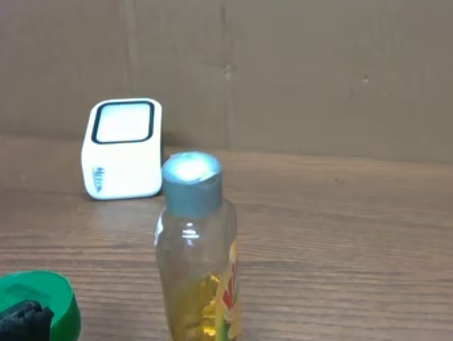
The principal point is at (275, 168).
Using the camera's axis convention (x right, y down, z forward), give the vector in cm that goes from the gripper's fingertips to the yellow bottle.

(-4.0, -0.5, 13.0)

Using camera axes x right, y down, z forward, what displacement in cm would take the gripper's fingertips to the green-lidded jar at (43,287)?

(-13.7, 3.6, 15.8)

